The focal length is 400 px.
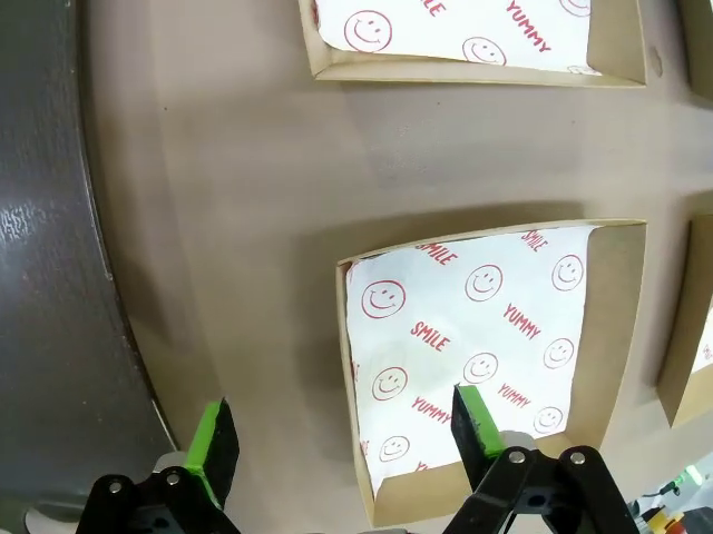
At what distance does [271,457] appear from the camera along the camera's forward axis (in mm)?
186

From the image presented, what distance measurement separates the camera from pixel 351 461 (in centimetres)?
19.3

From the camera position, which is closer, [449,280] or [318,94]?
[318,94]

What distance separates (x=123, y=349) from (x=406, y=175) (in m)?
0.142

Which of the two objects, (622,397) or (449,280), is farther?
(622,397)

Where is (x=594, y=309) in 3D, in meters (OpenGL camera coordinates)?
(0.118, -0.019, -0.175)

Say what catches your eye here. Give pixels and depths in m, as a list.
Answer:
- dark tray (45, 279): 0.141 m

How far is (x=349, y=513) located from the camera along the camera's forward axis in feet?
0.681

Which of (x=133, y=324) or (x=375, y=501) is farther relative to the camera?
(x=375, y=501)

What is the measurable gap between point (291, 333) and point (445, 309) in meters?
0.066

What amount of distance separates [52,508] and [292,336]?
0.772ft

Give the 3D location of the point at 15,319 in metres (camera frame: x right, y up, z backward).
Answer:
(-0.165, -0.023, -0.144)

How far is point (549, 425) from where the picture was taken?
8.03 inches

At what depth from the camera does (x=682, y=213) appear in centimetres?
17.1

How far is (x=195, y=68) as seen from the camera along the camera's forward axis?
0.127 meters

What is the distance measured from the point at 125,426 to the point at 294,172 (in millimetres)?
150

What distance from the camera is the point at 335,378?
0.574ft

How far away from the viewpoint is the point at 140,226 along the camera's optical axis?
143 millimetres
